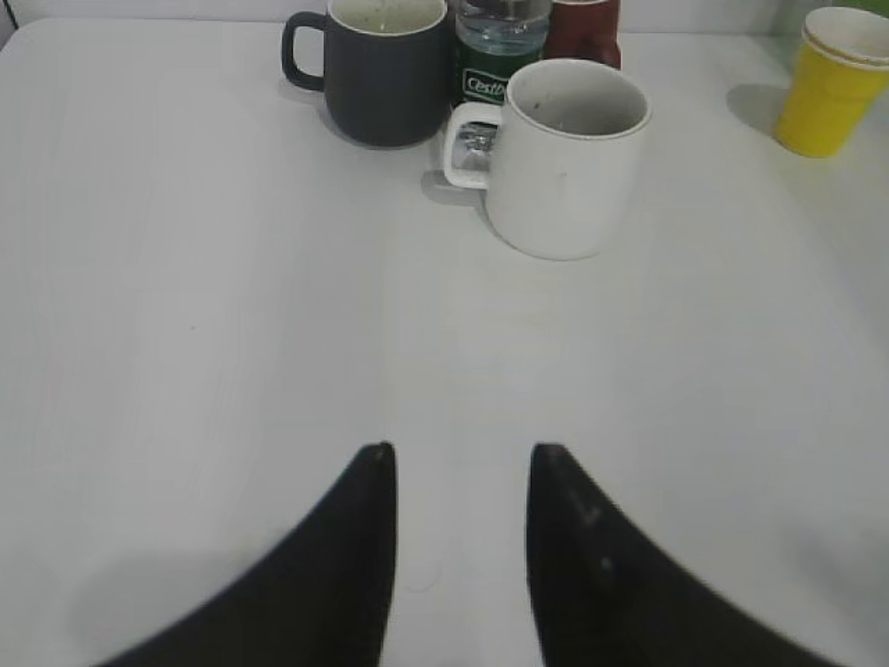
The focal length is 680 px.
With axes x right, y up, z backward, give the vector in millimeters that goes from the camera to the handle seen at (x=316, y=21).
(-87, 195, -465)
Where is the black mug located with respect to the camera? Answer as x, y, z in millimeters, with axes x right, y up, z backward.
(-39, 147, -444)
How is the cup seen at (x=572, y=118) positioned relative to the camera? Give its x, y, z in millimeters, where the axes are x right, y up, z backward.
(80, 120, -429)
